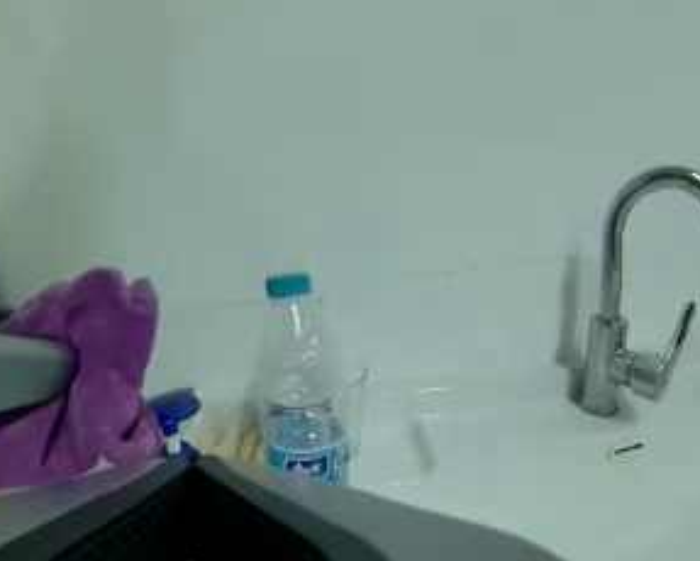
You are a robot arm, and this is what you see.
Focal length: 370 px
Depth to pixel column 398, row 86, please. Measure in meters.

0.432 m

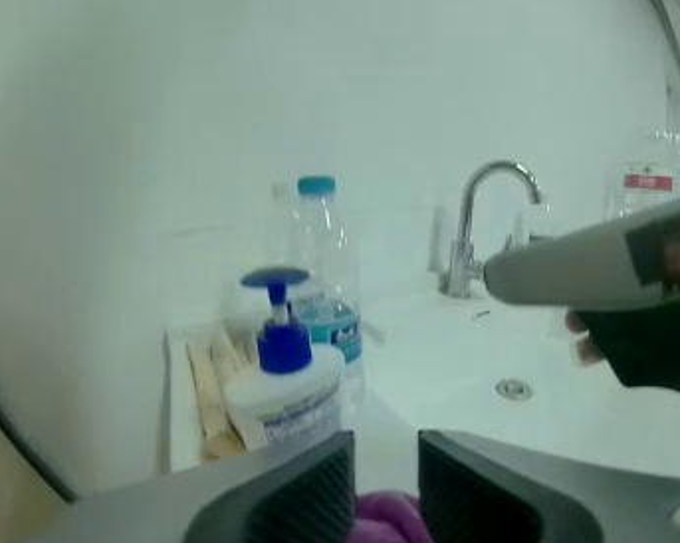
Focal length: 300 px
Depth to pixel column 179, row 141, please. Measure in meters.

0.359 m

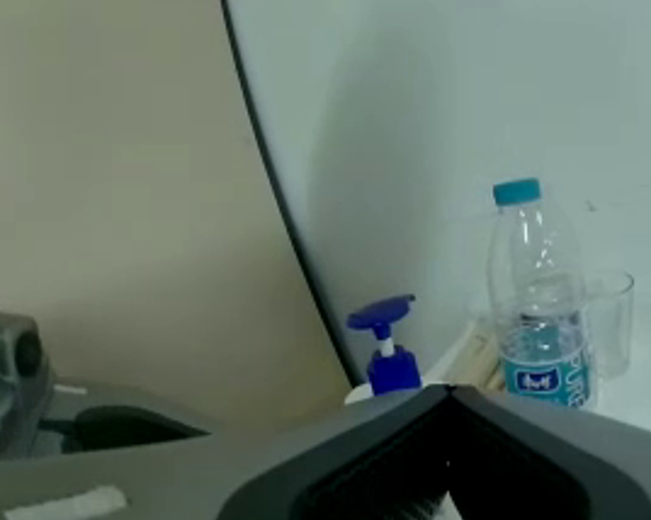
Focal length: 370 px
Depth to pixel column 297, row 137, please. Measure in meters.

0.667 m

